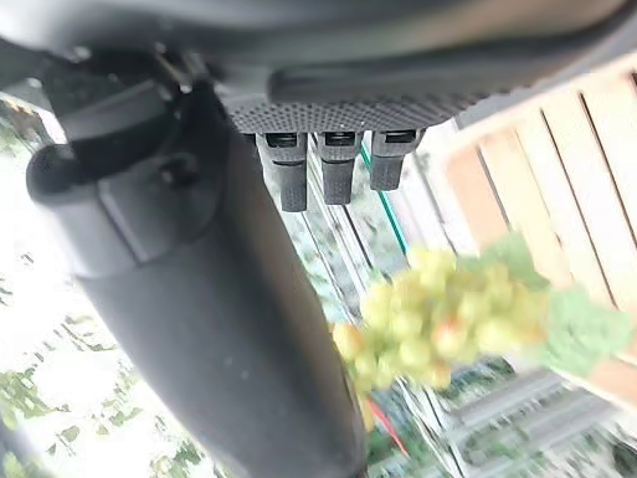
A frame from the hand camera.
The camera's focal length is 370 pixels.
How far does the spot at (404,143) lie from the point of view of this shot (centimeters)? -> Roughly 14.1 centimeters
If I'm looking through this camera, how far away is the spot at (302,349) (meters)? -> Roughly 0.079 meters
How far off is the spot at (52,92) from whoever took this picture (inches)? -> Roughly 1.9 inches
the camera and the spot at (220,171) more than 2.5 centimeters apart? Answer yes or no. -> Yes
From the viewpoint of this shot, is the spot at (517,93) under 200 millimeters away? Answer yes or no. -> No
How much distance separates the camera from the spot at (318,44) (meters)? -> Roughly 0.049 meters
